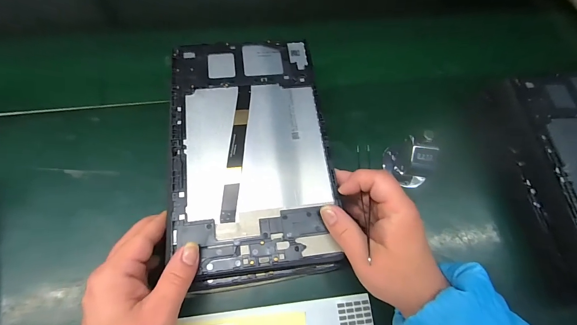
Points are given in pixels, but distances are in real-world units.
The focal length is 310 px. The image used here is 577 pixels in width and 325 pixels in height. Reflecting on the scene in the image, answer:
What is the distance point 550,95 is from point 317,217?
0.998ft

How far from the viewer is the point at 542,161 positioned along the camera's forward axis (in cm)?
32.4

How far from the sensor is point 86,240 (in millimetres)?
308

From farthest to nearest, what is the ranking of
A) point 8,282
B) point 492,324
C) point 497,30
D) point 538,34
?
point 497,30, point 538,34, point 8,282, point 492,324

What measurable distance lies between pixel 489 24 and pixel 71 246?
0.81 metres

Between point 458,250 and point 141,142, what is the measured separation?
1.226ft

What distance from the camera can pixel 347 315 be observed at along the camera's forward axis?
0.971ft

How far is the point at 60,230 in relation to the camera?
0.30 m

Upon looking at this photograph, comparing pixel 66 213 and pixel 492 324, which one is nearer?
pixel 492 324

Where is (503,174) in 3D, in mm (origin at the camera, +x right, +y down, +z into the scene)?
(251, 15, 358)

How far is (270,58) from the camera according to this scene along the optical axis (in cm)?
33.8

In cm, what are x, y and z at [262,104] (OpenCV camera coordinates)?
(-2.7, -6.0, 31.7)

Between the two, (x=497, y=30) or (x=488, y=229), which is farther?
(x=497, y=30)

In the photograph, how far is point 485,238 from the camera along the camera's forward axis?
337mm

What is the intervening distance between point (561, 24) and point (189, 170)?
0.63 m

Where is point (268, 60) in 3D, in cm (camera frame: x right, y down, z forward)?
(-2.2, -11.3, 33.8)

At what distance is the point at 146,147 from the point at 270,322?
0.23m

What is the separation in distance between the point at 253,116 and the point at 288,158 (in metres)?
0.06

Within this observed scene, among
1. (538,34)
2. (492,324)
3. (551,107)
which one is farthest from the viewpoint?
(538,34)

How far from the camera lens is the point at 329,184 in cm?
28.9

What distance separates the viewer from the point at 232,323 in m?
0.29

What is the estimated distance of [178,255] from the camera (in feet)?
0.79
